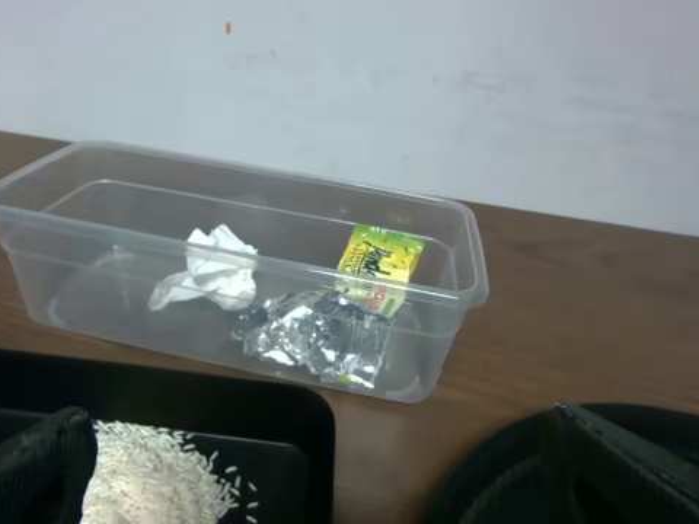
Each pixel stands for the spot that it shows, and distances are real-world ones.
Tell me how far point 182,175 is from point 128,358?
155mm

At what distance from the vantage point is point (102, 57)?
55.7 cm

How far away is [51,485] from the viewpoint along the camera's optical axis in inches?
3.07

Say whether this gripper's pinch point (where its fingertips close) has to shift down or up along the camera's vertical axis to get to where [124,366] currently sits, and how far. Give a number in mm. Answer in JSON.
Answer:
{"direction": "down", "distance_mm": 25}

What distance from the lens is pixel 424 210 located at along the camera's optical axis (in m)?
0.367

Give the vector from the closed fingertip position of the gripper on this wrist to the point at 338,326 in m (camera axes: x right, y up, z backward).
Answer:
(0.000, -0.005, -0.193)

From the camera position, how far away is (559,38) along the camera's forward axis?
1.667ft

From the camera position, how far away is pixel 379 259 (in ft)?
1.177

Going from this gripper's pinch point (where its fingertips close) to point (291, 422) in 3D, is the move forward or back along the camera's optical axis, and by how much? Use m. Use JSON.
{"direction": "forward", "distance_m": 0.177}

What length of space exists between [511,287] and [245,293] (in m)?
0.280

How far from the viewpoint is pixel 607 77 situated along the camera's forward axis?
0.525m

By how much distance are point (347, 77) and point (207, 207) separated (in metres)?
0.254

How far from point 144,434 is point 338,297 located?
0.137m

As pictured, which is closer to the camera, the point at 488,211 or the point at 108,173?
the point at 108,173

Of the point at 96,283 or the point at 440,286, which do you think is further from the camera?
the point at 440,286

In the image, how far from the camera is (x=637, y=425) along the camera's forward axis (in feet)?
1.049

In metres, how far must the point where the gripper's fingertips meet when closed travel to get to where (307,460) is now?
0.191

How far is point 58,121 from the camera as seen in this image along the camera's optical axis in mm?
604

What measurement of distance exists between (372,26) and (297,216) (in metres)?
0.261

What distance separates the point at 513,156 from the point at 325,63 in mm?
247

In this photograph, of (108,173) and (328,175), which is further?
(328,175)

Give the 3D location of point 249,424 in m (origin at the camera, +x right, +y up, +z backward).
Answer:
(-0.059, -0.095, -0.272)

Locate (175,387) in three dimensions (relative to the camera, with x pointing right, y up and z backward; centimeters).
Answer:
(-9.9, -7.2, -26.3)

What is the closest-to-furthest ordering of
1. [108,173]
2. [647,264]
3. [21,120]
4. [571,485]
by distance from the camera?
[571,485], [108,173], [647,264], [21,120]

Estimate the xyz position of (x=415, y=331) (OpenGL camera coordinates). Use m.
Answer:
(0.038, -0.041, -0.280)

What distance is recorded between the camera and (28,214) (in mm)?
266

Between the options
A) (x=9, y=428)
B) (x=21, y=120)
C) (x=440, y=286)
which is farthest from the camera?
(x=21, y=120)
